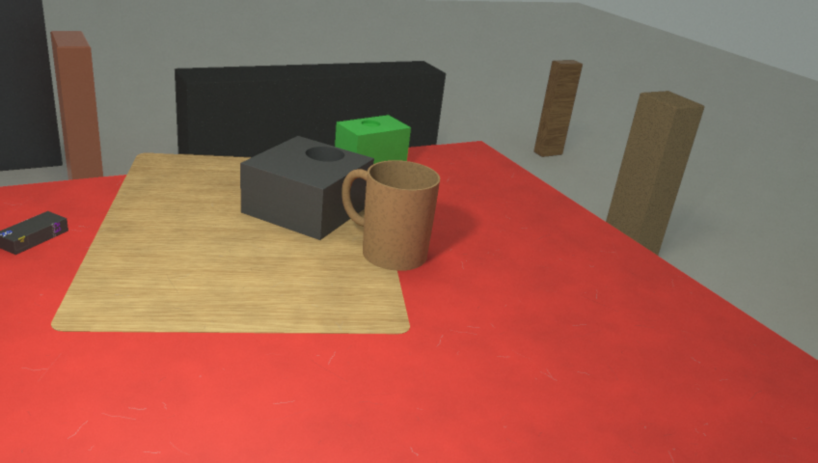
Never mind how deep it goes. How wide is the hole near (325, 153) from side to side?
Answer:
2.0 inches
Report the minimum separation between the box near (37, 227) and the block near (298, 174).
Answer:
7.6 inches
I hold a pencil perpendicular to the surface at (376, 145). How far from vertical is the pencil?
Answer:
90°
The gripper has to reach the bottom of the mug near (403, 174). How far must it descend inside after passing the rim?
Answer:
3.9 inches
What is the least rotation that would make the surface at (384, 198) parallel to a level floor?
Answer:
89°
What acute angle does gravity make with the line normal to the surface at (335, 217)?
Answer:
90°
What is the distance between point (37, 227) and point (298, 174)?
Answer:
11.3 inches
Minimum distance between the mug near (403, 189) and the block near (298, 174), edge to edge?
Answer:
0.2 inches
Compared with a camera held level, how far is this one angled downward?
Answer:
28°
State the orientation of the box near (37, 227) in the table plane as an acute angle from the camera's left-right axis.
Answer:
64°
